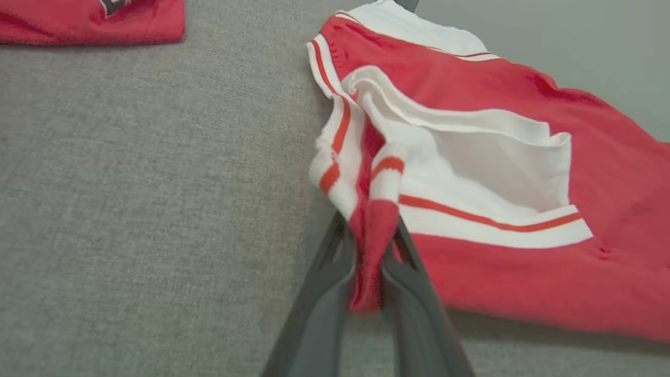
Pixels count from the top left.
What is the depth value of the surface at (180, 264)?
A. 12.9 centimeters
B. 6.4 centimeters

A

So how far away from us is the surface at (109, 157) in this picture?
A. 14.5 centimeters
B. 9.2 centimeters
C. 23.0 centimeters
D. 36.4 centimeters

A

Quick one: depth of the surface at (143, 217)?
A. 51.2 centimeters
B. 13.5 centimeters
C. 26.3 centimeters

B

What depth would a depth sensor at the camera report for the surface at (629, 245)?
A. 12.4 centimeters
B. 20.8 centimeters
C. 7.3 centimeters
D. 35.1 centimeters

B

